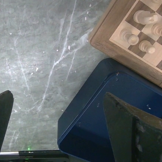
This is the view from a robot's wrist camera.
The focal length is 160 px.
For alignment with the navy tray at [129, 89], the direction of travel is right.
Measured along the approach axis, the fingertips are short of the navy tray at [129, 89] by 8.9 cm.
